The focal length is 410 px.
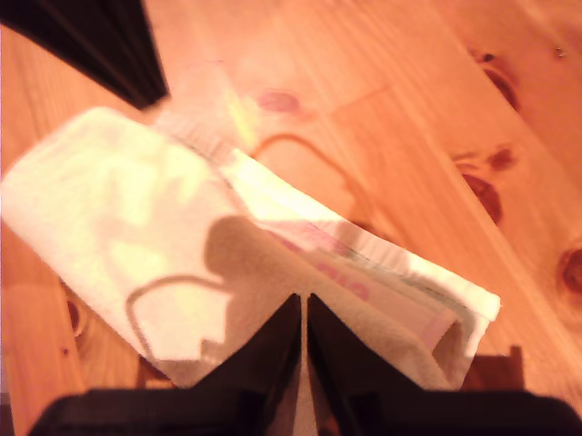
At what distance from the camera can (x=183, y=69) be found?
286 millimetres

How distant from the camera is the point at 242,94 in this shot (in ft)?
0.892

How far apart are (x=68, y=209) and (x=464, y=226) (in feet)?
0.675

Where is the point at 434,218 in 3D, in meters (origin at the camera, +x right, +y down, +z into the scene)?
(0.075, 0.000, 0.226)

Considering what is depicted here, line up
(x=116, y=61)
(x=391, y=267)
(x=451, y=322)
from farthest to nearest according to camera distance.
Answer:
1. (x=391, y=267)
2. (x=451, y=322)
3. (x=116, y=61)

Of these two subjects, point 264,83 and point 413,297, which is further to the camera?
point 264,83

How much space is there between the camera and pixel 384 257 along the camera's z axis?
222 mm

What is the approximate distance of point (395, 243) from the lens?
0.736 ft

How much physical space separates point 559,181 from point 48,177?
0.888 feet

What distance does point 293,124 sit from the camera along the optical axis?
0.259 metres

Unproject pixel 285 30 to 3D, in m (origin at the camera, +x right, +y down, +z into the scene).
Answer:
(-0.007, -0.129, 0.285)

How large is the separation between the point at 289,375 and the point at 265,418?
2.7 centimetres

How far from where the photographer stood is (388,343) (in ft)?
0.499

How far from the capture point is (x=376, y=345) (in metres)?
0.152

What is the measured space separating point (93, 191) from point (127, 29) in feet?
0.372

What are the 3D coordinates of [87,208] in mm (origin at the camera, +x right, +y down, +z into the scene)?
(-105, -5, 210)

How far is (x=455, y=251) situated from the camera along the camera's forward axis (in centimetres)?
21.8

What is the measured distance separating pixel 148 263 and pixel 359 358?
5.42 inches

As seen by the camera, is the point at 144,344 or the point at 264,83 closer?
the point at 144,344

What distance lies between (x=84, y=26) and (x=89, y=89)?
0.650 ft

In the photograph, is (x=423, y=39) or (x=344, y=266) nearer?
(x=344, y=266)

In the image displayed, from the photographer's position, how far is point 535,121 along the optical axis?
0.777ft

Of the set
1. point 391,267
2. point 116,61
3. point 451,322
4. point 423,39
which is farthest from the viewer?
point 423,39
